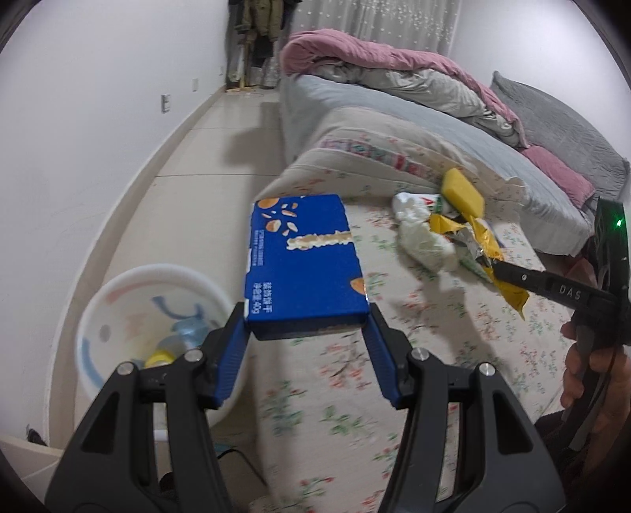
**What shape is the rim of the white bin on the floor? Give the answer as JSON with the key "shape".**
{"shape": "round"}

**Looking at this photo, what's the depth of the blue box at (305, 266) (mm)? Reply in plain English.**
It's roughly 115 mm from the lens.

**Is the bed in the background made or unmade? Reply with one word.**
Unmade

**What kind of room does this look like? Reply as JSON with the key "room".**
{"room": "bedroom"}

